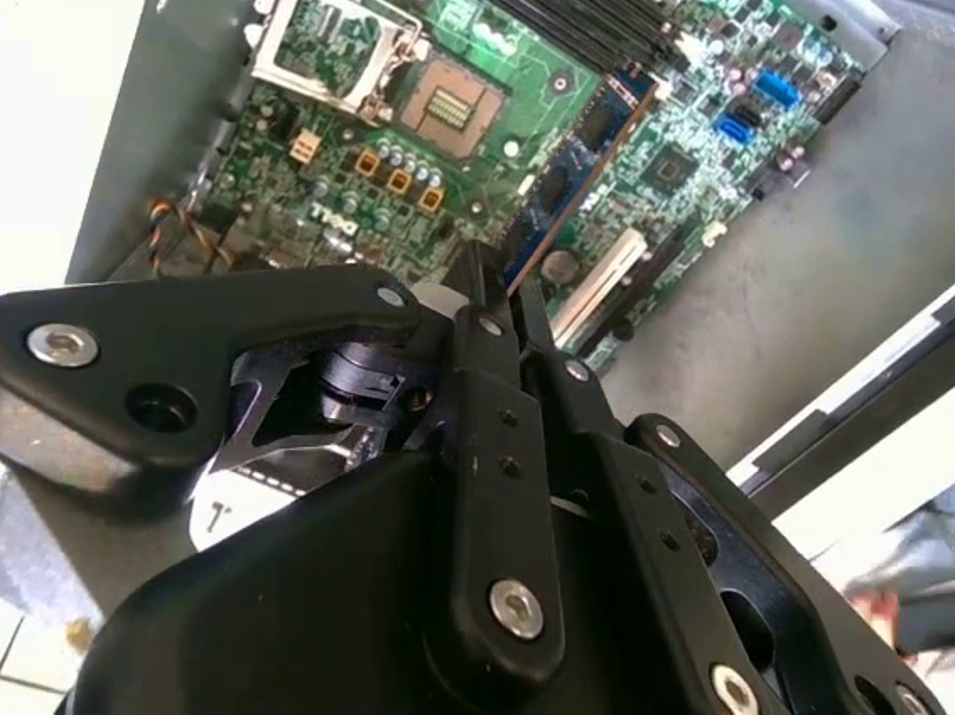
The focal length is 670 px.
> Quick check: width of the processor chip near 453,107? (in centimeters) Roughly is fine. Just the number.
4
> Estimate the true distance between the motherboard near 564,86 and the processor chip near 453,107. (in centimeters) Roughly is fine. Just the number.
5
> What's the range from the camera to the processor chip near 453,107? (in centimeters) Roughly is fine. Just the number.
32
